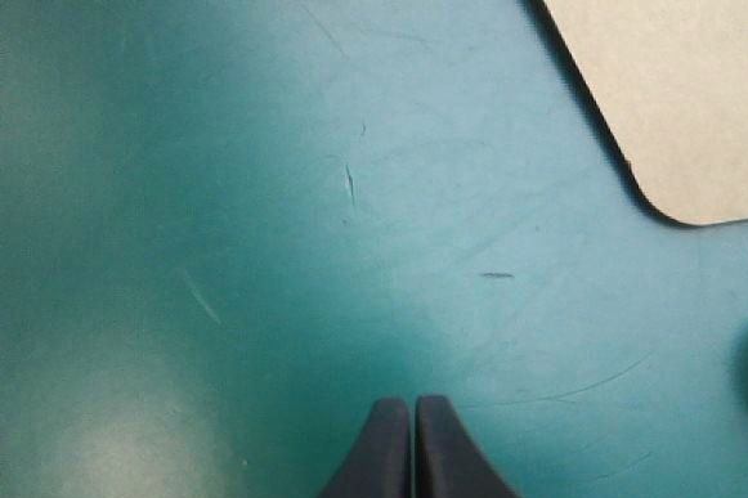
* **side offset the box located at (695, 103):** 8 cm right.
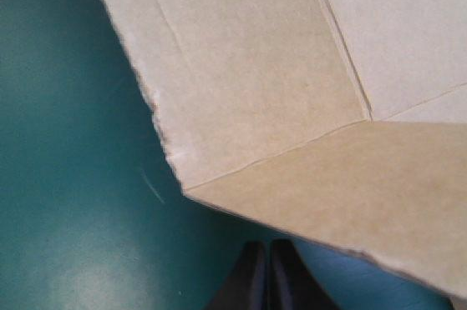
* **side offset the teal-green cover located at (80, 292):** 8 cm left.
